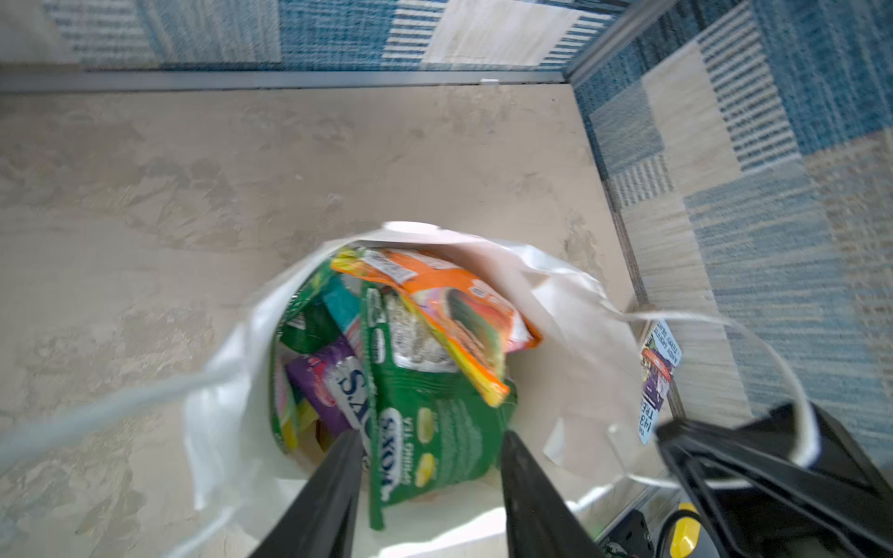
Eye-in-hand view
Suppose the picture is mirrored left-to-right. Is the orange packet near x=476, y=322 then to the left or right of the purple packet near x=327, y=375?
left

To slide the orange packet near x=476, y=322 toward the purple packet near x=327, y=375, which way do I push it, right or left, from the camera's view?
left

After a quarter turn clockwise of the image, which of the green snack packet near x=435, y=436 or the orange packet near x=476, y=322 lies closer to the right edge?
the orange packet

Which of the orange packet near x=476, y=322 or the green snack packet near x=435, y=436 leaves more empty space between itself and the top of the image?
the green snack packet

